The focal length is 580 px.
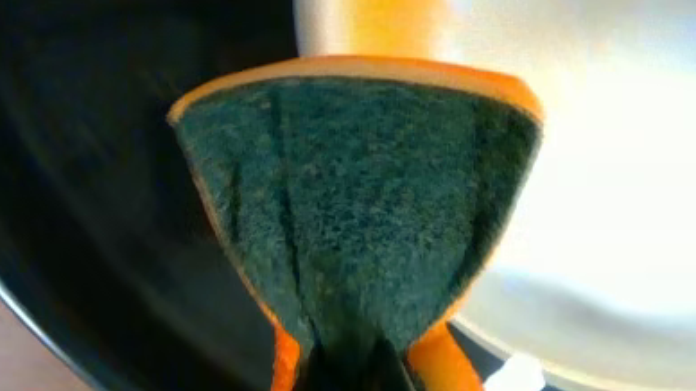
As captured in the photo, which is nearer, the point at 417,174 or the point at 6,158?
the point at 417,174

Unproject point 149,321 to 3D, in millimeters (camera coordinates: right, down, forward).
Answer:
(-52, 33, 155)

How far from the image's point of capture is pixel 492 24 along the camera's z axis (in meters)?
0.130

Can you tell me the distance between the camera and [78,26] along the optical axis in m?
0.136

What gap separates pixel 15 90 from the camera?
136 mm

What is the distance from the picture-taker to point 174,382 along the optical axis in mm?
153

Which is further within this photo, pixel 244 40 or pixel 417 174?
pixel 244 40

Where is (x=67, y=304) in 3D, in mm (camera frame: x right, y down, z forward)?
(-67, 26, 141)

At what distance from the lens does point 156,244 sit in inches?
6.03

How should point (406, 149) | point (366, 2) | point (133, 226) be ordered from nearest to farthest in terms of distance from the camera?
point (406, 149), point (366, 2), point (133, 226)

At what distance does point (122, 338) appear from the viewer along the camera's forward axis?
148 mm

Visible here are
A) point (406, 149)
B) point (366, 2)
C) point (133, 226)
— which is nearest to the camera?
point (406, 149)

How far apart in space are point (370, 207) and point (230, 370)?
0.101 metres

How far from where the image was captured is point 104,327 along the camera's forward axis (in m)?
0.146

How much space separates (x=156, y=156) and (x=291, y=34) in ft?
0.153

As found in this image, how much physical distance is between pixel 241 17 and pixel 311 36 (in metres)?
0.021

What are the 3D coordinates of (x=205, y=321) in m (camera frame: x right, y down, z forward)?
(-0.039, 0.034, 0.161)

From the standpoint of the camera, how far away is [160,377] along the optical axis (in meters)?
0.151

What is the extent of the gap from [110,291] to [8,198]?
0.033 m

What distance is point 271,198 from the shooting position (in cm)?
8.3

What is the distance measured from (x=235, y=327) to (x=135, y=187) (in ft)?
0.153

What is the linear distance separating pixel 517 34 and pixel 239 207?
81 millimetres
